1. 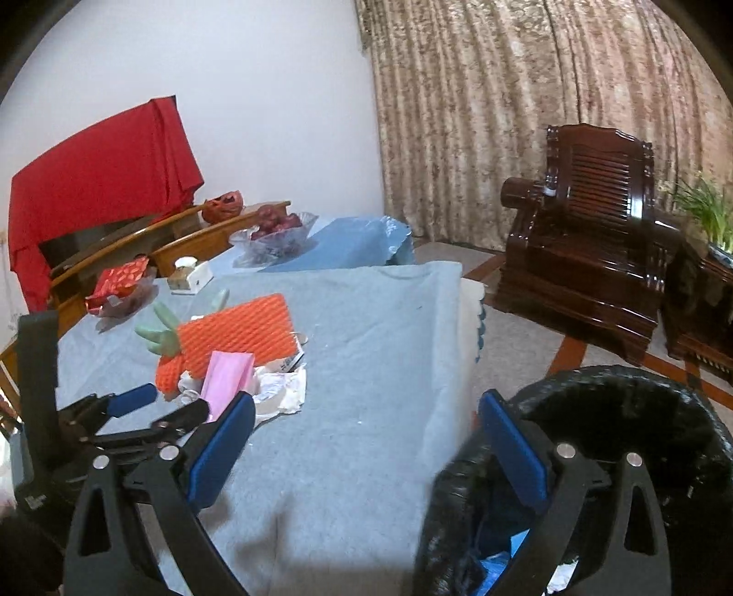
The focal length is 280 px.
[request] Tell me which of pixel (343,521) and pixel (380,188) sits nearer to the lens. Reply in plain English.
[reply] Comparing pixel (343,521) with pixel (380,188), the nearer to the camera is pixel (343,521).
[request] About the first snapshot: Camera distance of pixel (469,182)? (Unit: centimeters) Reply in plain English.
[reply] The image puts pixel (469,182) at a depth of 190.5 centimetres.
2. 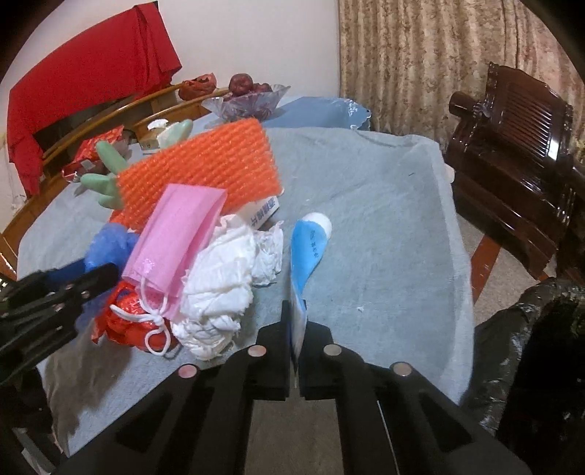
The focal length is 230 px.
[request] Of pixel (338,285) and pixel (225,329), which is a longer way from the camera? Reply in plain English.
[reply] Of pixel (338,285) and pixel (225,329), the one sitting further away is pixel (338,285).
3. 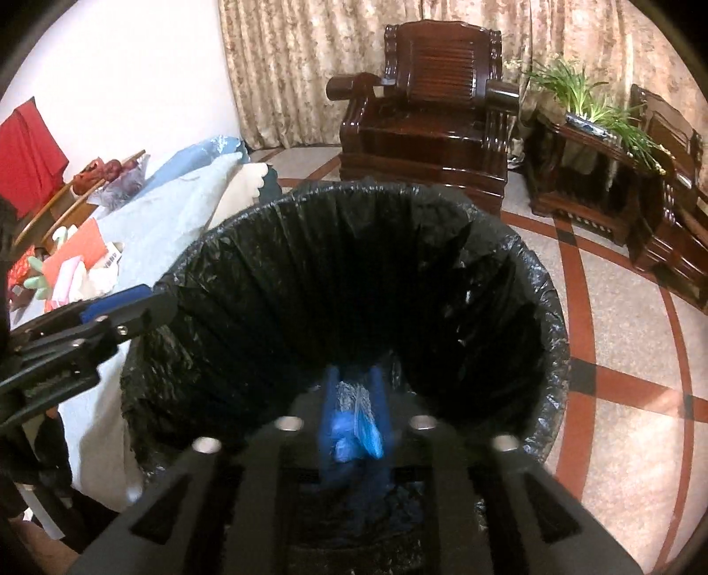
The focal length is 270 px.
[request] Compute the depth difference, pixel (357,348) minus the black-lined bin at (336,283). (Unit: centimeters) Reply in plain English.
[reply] Compared with the black-lined bin at (336,283), pixel (357,348) is farther from the lens by 5.4 centimetres.
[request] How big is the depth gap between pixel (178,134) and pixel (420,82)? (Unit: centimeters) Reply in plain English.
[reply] Seen from the camera, pixel (178,134) lies further off than pixel (420,82) by about 36.0 centimetres.
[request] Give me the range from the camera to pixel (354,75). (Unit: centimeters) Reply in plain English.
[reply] In camera coordinates, pixel (354,75) has a depth of 91.5 centimetres.
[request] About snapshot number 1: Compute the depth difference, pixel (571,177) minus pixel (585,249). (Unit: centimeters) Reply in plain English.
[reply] Relative to the camera, pixel (571,177) is deeper than pixel (585,249) by 20.1 centimetres.
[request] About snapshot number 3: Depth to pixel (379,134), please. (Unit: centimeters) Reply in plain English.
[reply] The image puts pixel (379,134) at a depth of 102.9 centimetres.
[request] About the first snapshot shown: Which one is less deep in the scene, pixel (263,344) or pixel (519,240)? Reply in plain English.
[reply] Weighing pixel (263,344) against pixel (519,240) for camera distance, the nearer is pixel (263,344).
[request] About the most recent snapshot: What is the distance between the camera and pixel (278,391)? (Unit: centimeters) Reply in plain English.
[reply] Pixel (278,391) has a depth from the camera of 34.2 centimetres.
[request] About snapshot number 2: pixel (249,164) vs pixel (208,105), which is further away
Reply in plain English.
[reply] Of the pair pixel (249,164) and pixel (208,105), the one farther out is pixel (208,105).
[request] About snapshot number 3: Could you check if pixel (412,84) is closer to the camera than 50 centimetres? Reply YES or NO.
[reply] NO
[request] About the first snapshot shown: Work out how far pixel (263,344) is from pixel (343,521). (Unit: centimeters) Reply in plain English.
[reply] Taking depth into account, pixel (263,344) and pixel (343,521) are 18.8 centimetres apart.
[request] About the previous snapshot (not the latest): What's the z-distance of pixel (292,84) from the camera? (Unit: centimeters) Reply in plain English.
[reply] Seen from the camera, pixel (292,84) lies at a depth of 167.4 centimetres.
